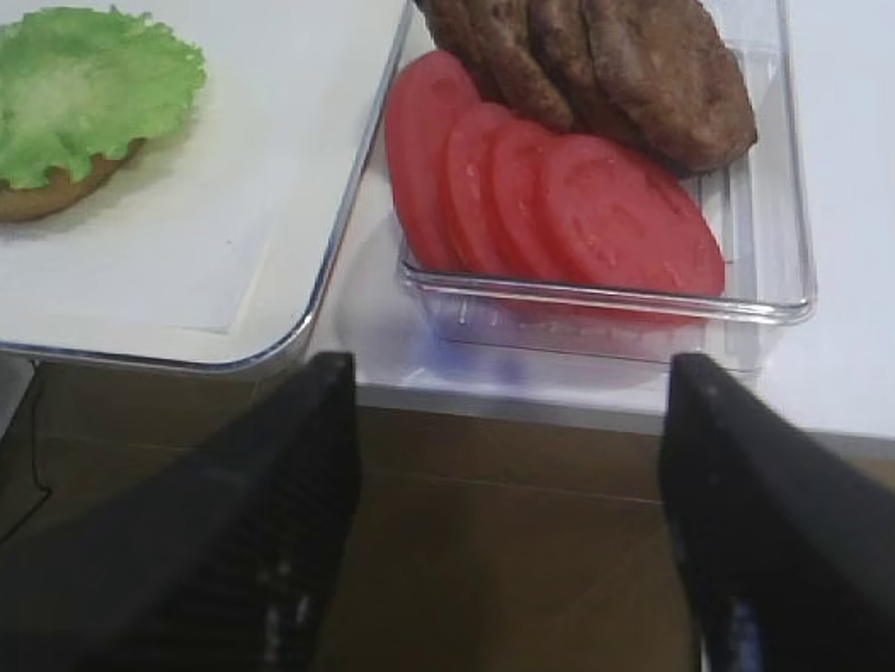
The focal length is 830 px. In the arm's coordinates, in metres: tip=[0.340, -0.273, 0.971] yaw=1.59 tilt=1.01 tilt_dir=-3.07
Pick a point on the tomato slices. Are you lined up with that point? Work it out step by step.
Tomato slices: at (550, 193)
Going straight down, the gripper lands at: (552, 631)
Error right in the picture ~ 0.004 m
Error up in the picture ~ 0.127 m
Picture right, in the arm's axes = (cos(yaw), sin(yaw)) = (cos(1.59), sin(1.59)) = (-0.019, 1.000)
Picture up, in the arm's axes = (-sin(yaw), cos(yaw)) = (-1.000, -0.019)
Move = error right * picture right + error up * picture up = 0.004 * (-0.019, 1.000) + 0.127 * (-1.000, -0.019) = (-0.127, 0.002) m
Goal = tip + move = (0.340, -0.273) + (-0.127, 0.002) = (0.213, -0.271) m
Distance to move = sqrt((-0.127)**2 + 0.002**2) = 0.127 m
Lined up (within 0.02 m)? 0.127 >= 0.02, so no
